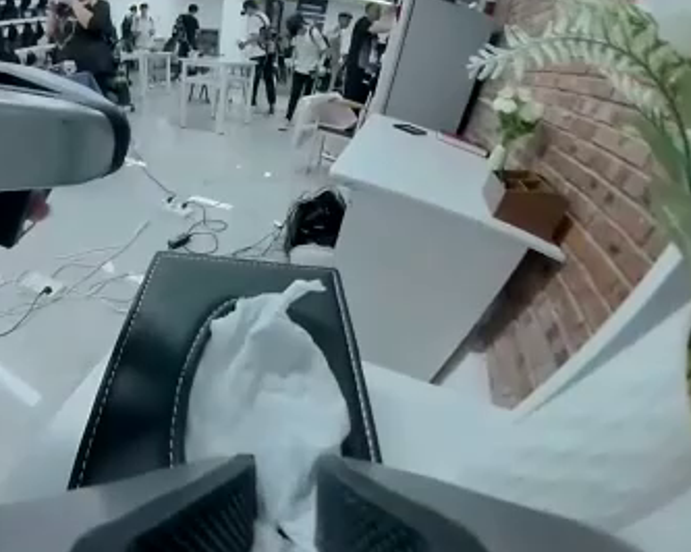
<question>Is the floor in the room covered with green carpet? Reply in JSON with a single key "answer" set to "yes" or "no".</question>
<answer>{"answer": "no"}</answer>
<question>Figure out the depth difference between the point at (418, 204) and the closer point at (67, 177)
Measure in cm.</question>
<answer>65.6</answer>
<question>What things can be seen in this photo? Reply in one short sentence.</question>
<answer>There is a black tissue box with a white tissue, gripper jaws, a white counter, a plant, a brick wall, cables on the floor, and people near tables.</answer>
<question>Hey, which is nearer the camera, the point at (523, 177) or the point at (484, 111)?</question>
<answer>point at (523, 177)</answer>
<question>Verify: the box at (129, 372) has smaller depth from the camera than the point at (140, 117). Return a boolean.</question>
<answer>true</answer>
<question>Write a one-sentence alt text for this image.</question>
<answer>A robot gripper reaches toward a tissue sticking out of a black box, with a busy room in the background.</answer>
